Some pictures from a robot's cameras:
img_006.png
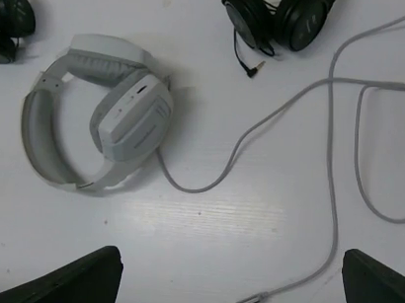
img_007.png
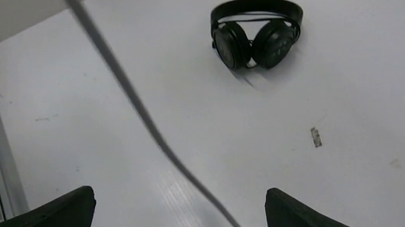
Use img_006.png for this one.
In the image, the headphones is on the left.
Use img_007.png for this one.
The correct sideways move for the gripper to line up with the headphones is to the right.
